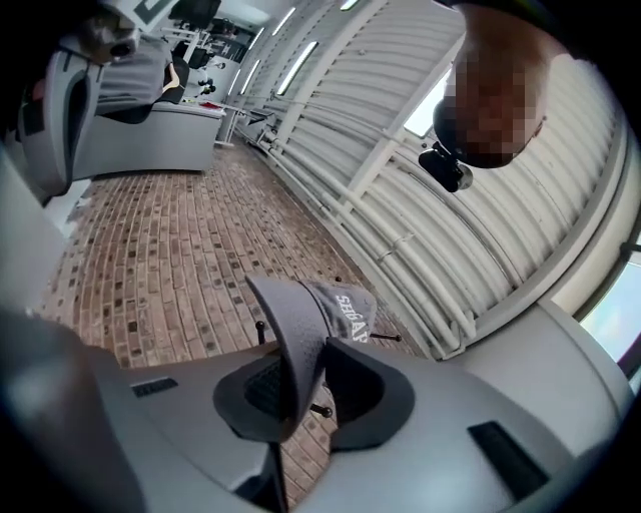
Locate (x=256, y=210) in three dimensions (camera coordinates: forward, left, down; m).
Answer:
(1.251, 0.558, -0.431)

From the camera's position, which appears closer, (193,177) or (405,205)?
(193,177)

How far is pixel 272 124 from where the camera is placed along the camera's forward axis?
2449mm

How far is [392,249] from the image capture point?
129.5 centimetres

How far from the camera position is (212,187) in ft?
3.764

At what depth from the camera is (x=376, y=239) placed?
1358mm

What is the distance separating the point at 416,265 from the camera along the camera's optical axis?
109.5 cm

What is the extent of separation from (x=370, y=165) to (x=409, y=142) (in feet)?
1.736

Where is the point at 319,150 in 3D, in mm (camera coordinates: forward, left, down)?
(2118, -1, -1738)

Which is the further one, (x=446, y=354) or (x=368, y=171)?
(x=368, y=171)

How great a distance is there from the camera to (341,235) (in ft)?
5.342

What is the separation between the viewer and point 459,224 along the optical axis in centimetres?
112.5

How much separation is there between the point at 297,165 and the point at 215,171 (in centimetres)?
114.1

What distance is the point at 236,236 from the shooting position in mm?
933

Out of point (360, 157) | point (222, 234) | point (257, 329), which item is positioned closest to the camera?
point (257, 329)

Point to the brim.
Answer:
(299, 332)

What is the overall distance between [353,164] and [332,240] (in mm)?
1121

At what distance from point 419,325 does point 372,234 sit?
945 millimetres
